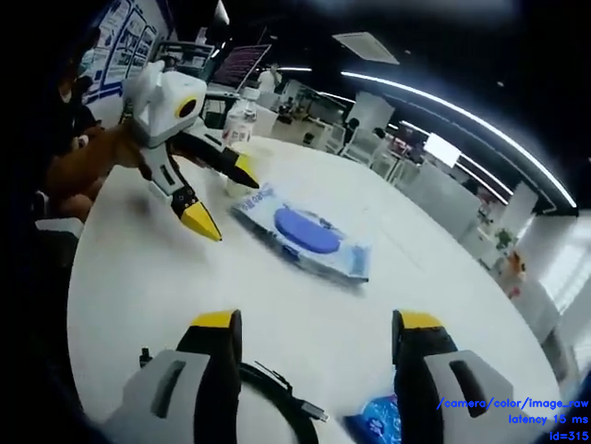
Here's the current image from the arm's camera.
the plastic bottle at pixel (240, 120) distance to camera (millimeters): 292
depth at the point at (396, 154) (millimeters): 3316
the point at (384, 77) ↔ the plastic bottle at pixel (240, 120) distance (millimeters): 4503
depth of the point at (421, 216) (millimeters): 762
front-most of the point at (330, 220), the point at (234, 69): point at (330, 220)
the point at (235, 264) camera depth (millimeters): 208
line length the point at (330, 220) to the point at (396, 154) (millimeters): 3561
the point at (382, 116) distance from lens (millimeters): 4247
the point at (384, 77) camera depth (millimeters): 3156
